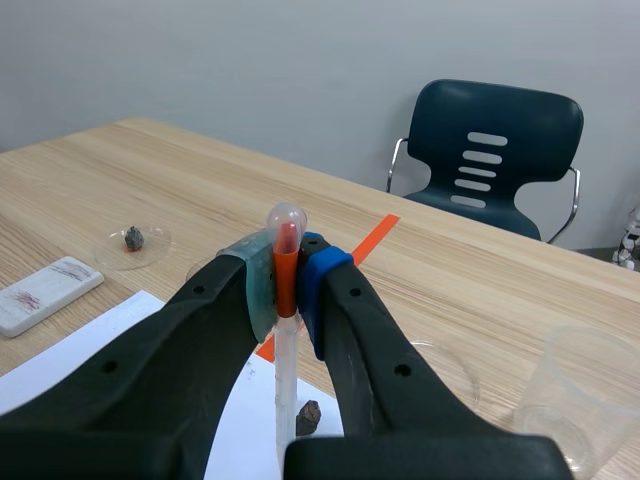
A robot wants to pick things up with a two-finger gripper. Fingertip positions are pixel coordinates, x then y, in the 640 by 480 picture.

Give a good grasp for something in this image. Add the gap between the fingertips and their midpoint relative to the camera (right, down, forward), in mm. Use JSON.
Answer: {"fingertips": [[117, 246], [151, 238]], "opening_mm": 42, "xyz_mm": [-246, 5, 500]}

